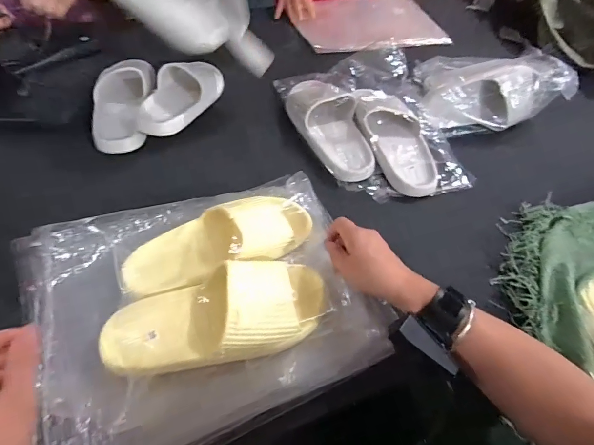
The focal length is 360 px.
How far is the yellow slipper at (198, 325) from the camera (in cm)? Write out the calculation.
Edge pixels: (99, 335), (326, 297)
Physical span across the line of sight ≈ 26.8 cm
Span in pixels = sqrt((326 - 99)^2 + (335 - 297)^2) = 230 px
Distance = focal length * physical span / span in pixels = 360 * 26.8 / 230 = 41.9 cm
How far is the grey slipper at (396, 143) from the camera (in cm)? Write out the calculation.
Edge pixels: (370, 90), (425, 197)
Physical span across the line of sight ≈ 21.4 cm
Span in pixels = sqrt((425 - 370)^2 + (197 - 90)^2) = 120 px
Distance = focal length * physical span / span in pixels = 360 * 21.4 / 120 = 64.2 cm
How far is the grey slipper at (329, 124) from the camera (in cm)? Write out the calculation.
Edge pixels: (305, 81), (367, 179)
Physical span across the line of sight ≈ 21.6 cm
Span in pixels = sqrt((367 - 305)^2 + (179 - 81)^2) = 116 px
Distance = focal length * physical span / span in pixels = 360 * 21.6 / 116 = 67.0 cm
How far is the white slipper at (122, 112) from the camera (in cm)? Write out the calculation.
Edge pixels: (129, 59), (114, 154)
Physical span across the line of sight ≈ 17.9 cm
Span in pixels = sqrt((129 - 114)^2 + (154 - 59)^2) = 96 px
Distance = focal length * physical span / span in pixels = 360 * 17.9 / 96 = 67.1 cm
